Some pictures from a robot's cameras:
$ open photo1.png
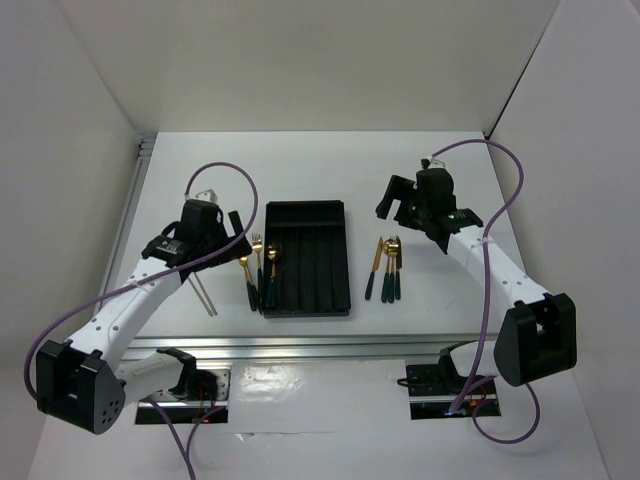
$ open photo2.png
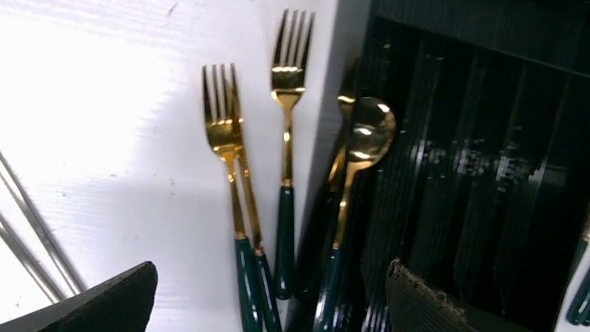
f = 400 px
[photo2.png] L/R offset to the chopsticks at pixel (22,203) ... Left 15cm.
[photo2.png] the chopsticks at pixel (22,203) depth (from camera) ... 23cm.
